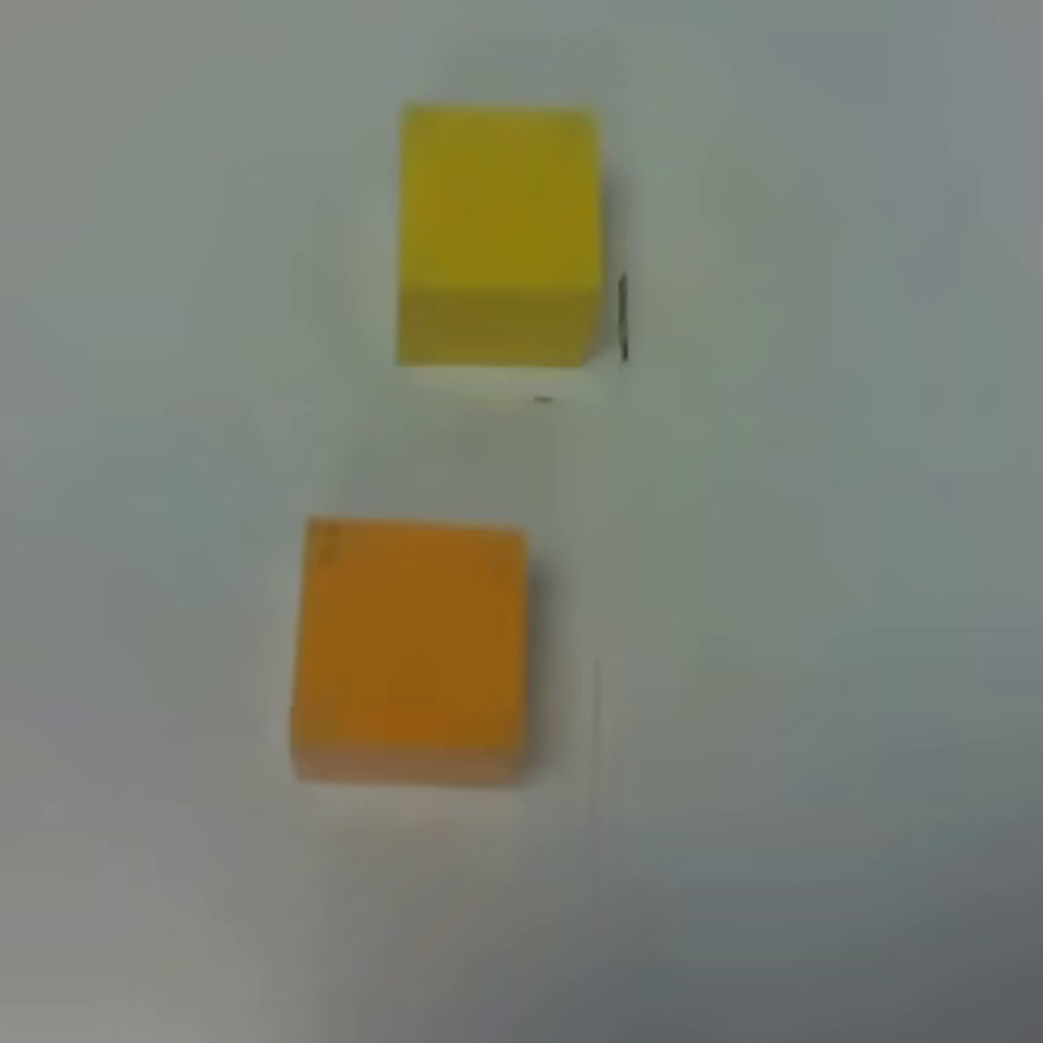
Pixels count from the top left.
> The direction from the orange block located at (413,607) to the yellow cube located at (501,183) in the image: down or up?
up
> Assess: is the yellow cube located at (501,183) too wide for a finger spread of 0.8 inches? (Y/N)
Y
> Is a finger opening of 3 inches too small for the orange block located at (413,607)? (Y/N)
N
